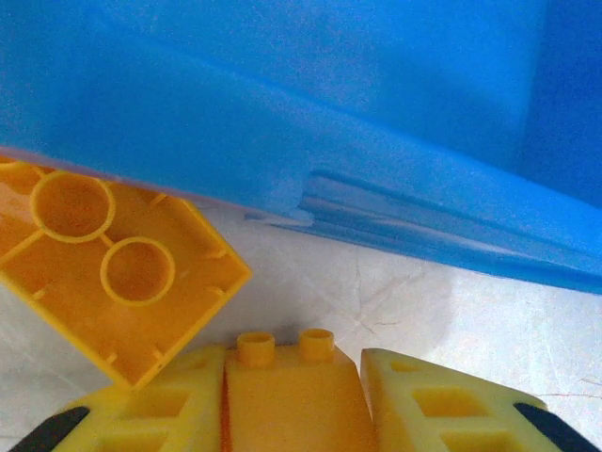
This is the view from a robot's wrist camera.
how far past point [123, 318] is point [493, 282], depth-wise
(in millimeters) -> 63 millimetres
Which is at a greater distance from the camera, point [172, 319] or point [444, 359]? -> point [444, 359]
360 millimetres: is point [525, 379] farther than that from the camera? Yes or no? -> no
